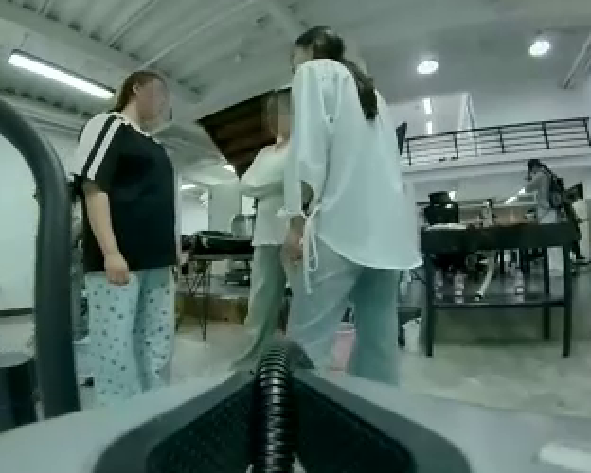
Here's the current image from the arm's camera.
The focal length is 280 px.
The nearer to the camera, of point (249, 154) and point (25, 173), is point (25, 173).
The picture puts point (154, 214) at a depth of 982 mm.
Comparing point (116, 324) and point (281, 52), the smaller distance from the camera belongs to point (116, 324).
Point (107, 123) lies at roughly 844 mm from the camera.
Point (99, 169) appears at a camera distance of 799 mm.
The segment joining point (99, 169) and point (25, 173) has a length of 3229 mm.
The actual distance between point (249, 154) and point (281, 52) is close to 1659 mm.
